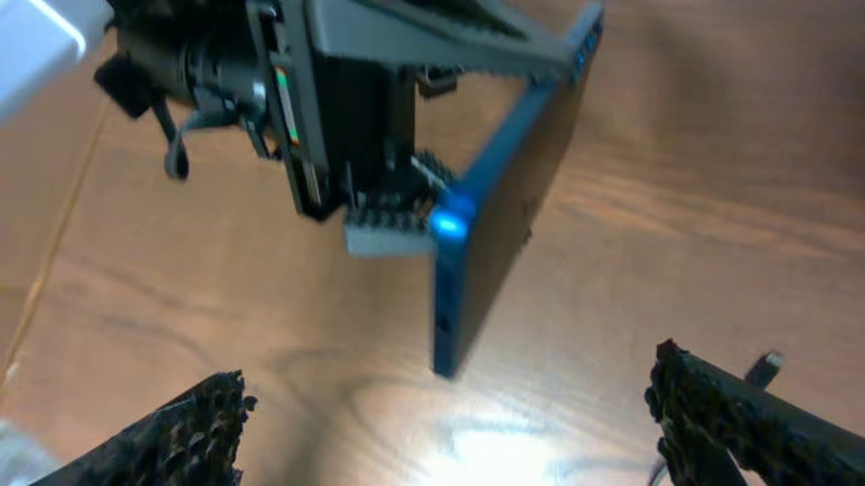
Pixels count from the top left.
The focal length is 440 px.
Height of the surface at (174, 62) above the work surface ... 29 cm.
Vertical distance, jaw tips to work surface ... 31 cm.
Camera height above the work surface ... 40 cm.
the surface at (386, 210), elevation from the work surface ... 22 cm.
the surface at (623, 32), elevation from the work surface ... 0 cm.
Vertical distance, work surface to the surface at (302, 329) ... 0 cm.
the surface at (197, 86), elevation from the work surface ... 28 cm.
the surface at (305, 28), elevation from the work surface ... 31 cm.
